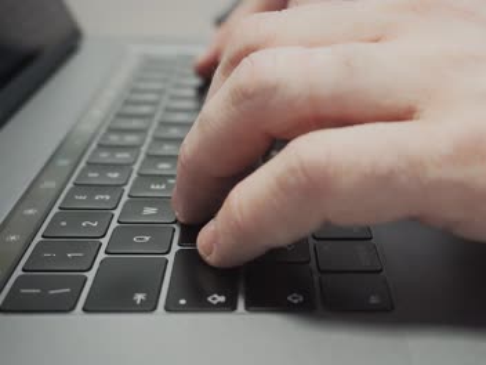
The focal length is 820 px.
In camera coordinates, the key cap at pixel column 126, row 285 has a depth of 18cm.
